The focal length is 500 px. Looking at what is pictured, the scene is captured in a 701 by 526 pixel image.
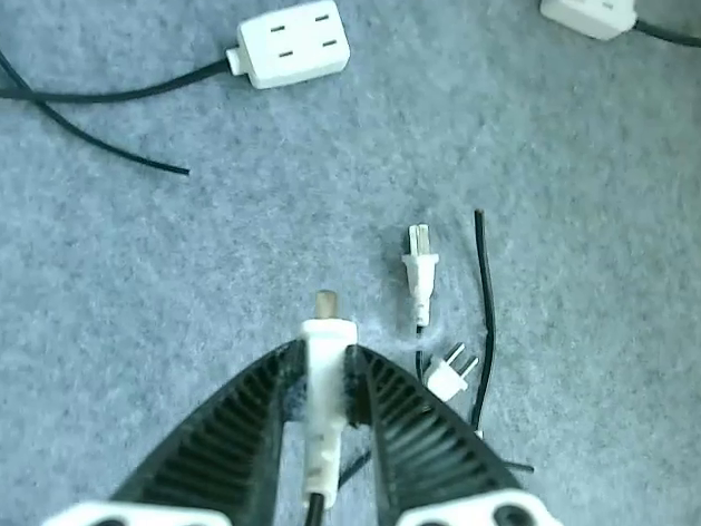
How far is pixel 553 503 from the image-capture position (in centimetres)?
31.1

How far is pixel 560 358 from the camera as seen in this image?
1.004ft

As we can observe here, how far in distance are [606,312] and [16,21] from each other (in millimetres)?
351

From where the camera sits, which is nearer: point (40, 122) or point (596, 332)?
point (40, 122)

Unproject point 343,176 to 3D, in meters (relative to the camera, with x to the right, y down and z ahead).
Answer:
(-0.004, -0.046, 0.265)

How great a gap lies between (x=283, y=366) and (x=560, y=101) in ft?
0.833

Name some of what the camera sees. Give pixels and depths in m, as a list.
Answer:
- white plug (325,329): 0.129 m

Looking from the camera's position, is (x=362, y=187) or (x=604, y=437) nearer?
(x=362, y=187)

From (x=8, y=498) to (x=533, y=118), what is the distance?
333mm

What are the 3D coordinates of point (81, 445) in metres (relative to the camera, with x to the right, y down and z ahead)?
(-0.127, 0.086, 0.243)

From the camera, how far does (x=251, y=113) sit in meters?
0.252

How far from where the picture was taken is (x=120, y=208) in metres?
0.240

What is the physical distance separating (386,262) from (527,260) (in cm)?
8.9

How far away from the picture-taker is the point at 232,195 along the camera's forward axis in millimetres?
252

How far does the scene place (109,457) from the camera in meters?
0.246

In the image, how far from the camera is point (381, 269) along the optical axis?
0.899ft

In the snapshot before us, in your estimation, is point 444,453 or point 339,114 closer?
point 444,453

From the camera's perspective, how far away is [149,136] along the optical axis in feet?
0.793
